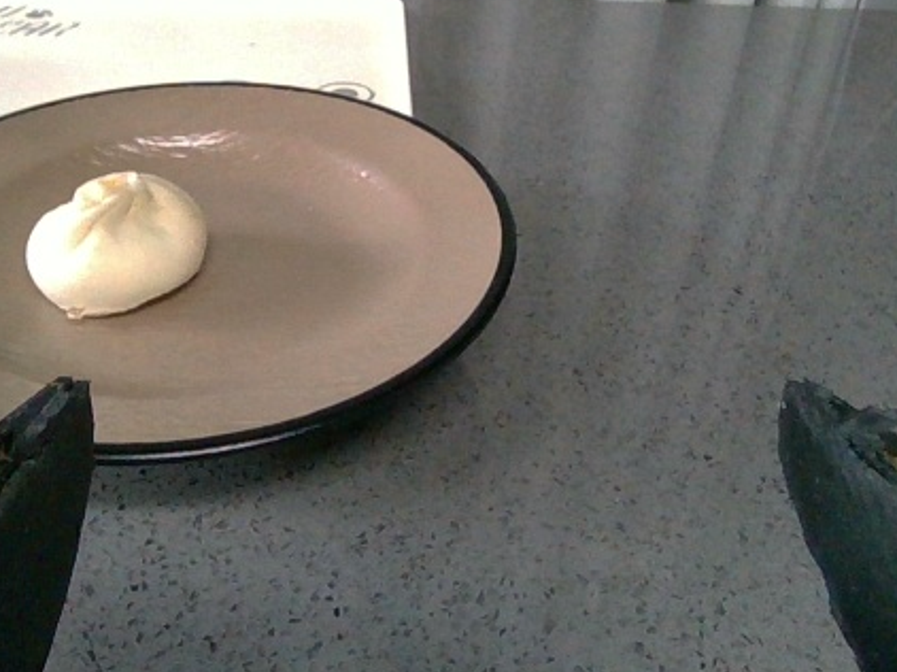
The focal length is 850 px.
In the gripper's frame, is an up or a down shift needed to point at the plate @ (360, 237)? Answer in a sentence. In the gripper's frame, the vertical direction toward the plate @ (360, 237) is down.
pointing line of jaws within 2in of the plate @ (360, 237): no
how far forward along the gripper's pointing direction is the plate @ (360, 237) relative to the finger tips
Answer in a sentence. Only counting the approach direction, the plate @ (360, 237) is forward of the fingertip plane by 7.9in.
